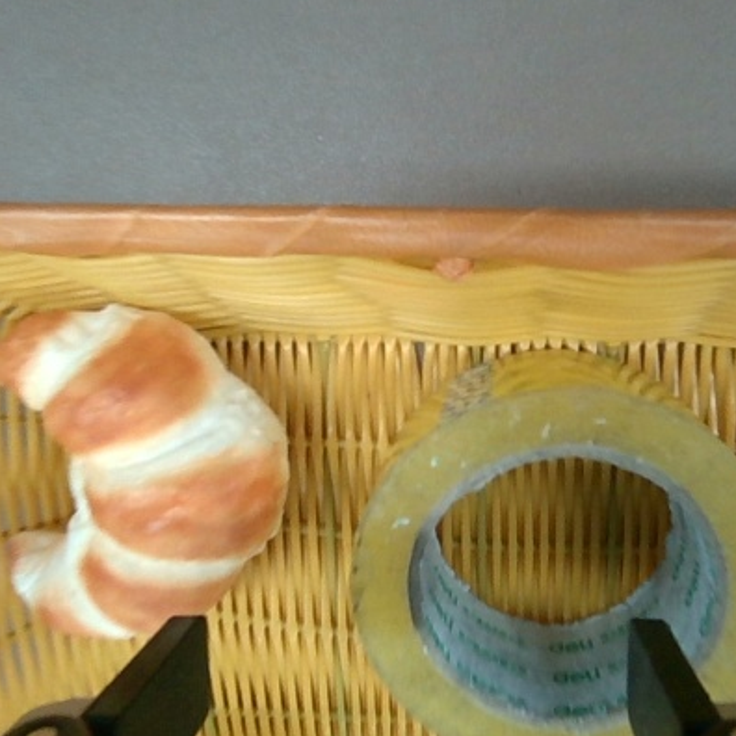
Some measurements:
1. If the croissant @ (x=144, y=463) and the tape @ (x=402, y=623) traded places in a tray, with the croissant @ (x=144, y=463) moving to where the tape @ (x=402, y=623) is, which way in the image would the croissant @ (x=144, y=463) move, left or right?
Right.
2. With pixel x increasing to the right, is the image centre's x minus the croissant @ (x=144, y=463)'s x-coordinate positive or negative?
Positive.
